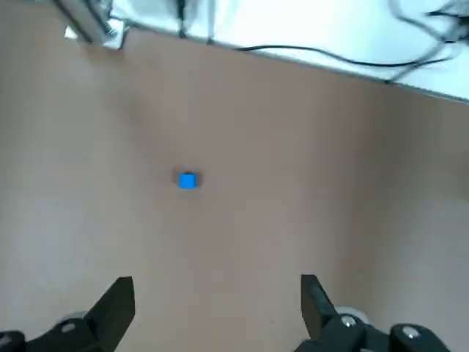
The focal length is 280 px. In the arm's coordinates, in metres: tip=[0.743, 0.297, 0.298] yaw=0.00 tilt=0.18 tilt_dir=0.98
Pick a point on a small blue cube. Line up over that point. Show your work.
Small blue cube: pixel (187, 179)
Going straight down, the gripper lands at: (212, 219)
Error right in the image ≈ -0.036 m
Error up in the image ≈ 0.061 m
Image right, in the arm's axes = (cos(yaw), sin(yaw)) = (cos(0.00), sin(0.00)) = (1.000, 0.000)
Image up, in the arm's axes = (-sin(yaw), cos(yaw)) = (0.000, 1.000)
Move = error right · image right + error up · image up = -0.036 · (1.000, 0.000) + 0.061 · (0.000, 1.000) = (-0.036, 0.061) m
Goal = tip + move = (0.743, 0.297) + (-0.036, 0.061) = (0.707, 0.358) m
Length of the move = √((-0.036)² + 0.061²) = 0.071 m
Lined up before moving (within 0.02 m)? 0.071 ≥ 0.02, so no
